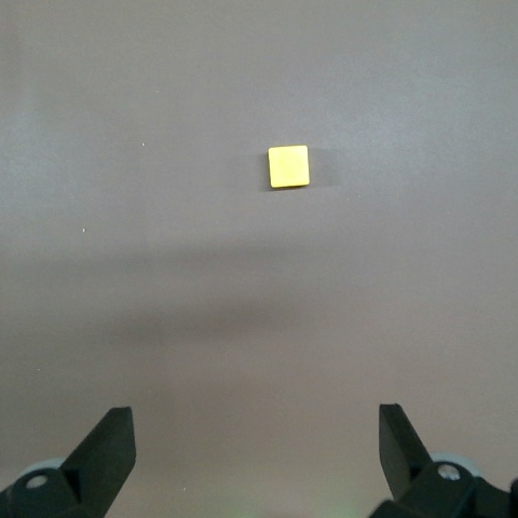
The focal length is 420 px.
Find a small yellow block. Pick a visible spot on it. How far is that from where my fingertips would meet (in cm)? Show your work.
Where the fingertips would meet: at (256, 412), depth ≈ 16.4 cm
Small yellow block: at (289, 172), depth ≈ 54.3 cm
Ahead = object depth − fingertip depth = 54.3 − 16.4 = 37.9 cm
Right of the fingertips ≈ 1.8 cm
Down from the fingertips ≈ -17.5 cm
Distance = √(ahead² + right² + down²) = √(37.9² + 1.8² + (-17.5)²) = 41.8 cm
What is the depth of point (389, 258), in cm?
59.6
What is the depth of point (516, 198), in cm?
57.3
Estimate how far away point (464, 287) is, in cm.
59.8
